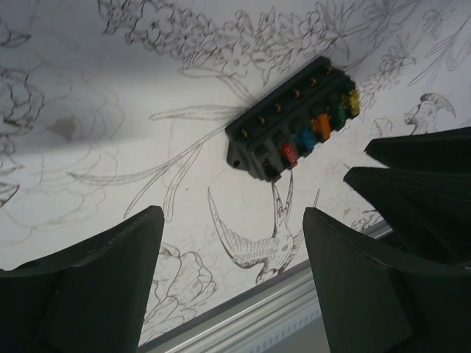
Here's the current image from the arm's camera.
- Grasp planning: width of the fuse box? Give it in inches.
- 2.0 inches
- How far into the scene is the red fuse at (287, 151), counting from the camera? Give it in inches.
- 7.7 inches
- What's the span of the fuse box along its longest direction? Give it in inches.
- 4.0 inches
- Distance of the fuse box from the lens? Give it in inches.
- 7.6 inches
- Checking: how far is the blue fuse at (306, 141) from my camera right now? Give it in inches.
- 7.9 inches
- The blue fuse at (306, 141) width? Give it in inches.
- 0.5 inches
